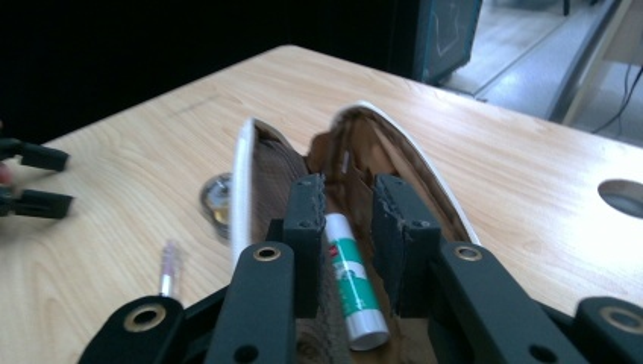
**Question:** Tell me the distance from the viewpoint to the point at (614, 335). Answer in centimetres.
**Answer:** ~5.1 centimetres

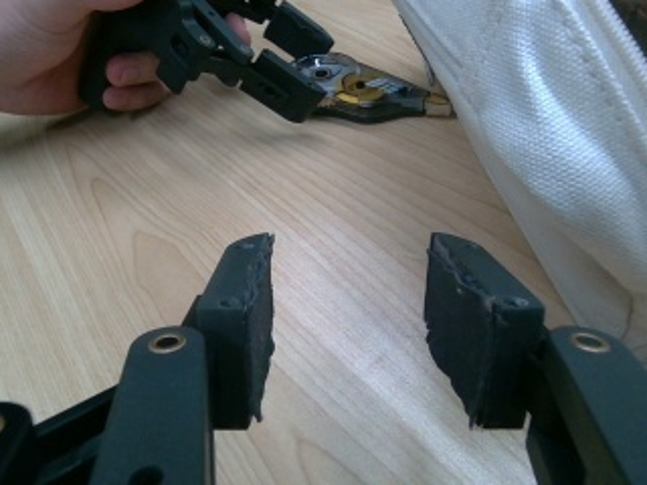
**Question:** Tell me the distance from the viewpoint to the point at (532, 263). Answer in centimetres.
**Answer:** ~17.2 centimetres

